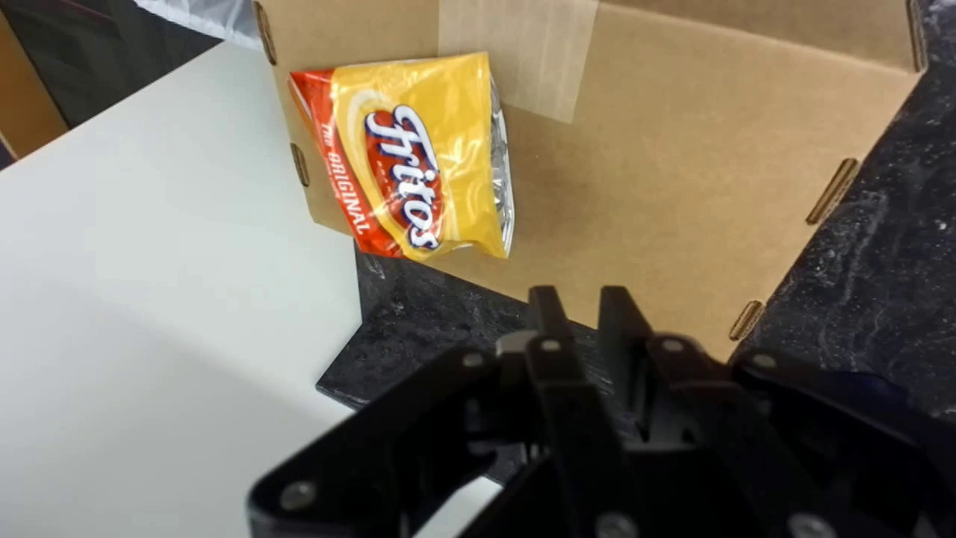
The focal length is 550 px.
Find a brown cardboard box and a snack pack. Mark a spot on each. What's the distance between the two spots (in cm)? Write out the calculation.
Brown cardboard box: pixel (702, 109), depth ≈ 23.9 cm
Snack pack: pixel (403, 118), depth ≈ 28.5 cm
Offset in the image plane ≈ 13.7 cm
Depth offset = 28.5 - 23.9 = 4.6 cm
Total distance = sqrt(offset in the image plane^2 + depth offset^2) = sqrt(13.7^2 + 4.6^2) = 14.5 cm
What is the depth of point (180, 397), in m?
0.613
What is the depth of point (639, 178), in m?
0.276
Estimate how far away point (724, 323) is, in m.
0.317
